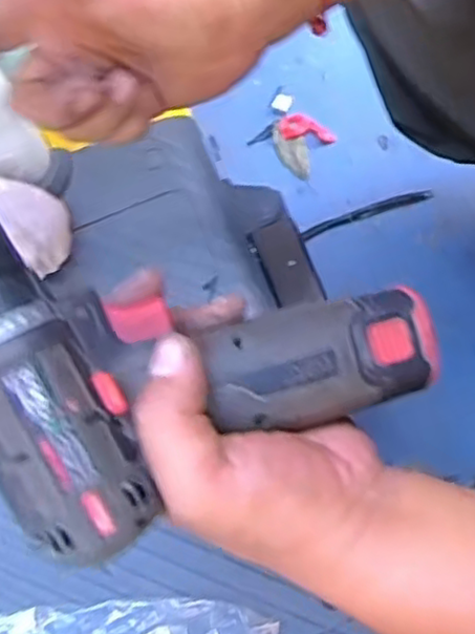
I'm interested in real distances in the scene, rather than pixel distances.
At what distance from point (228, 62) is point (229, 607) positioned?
11.55 inches

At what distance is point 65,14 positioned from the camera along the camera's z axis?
347 millimetres

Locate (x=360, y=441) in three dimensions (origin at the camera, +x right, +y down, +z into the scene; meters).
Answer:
(0.055, 0.055, 0.308)

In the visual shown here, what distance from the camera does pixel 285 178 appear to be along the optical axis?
85.7 cm

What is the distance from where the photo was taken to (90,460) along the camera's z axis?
265mm

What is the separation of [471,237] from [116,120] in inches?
21.99

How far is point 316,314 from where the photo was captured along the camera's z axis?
1.016ft

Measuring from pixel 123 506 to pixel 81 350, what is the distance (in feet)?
0.198

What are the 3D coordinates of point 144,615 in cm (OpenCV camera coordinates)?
(-5.2, 17.2, 42.0)

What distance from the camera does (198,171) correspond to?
0.508 metres

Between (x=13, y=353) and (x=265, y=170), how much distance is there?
2.100 ft

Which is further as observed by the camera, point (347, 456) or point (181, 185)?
point (181, 185)

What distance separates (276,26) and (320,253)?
1.615 ft

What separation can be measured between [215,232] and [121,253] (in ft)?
0.220

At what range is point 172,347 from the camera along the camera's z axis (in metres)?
0.274

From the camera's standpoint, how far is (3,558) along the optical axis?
453mm

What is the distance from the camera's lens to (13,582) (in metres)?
0.445

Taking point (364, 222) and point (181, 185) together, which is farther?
point (364, 222)

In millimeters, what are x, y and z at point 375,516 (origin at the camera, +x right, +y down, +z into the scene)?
(56, 79, 277)

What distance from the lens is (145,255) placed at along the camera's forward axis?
0.497 meters

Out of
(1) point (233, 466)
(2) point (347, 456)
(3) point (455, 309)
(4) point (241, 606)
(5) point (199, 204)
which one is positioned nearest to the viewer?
(1) point (233, 466)

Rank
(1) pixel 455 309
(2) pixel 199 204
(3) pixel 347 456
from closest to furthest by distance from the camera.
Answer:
(3) pixel 347 456, (2) pixel 199 204, (1) pixel 455 309

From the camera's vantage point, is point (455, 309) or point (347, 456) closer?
point (347, 456)
